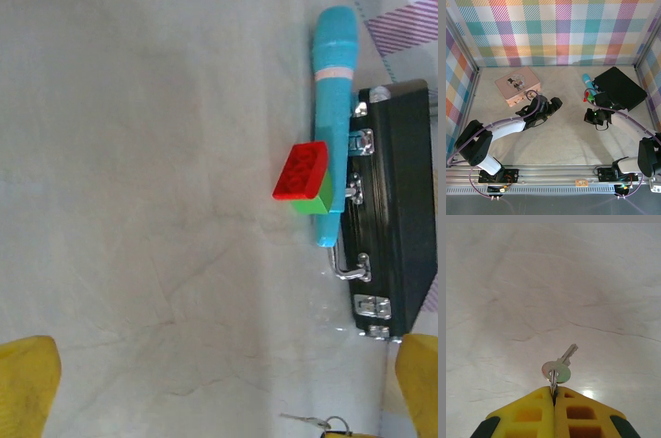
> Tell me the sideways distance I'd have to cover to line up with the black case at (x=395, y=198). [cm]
Should be 18.5 cm right.
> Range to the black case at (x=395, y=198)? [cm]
Roughly 38.7 cm.
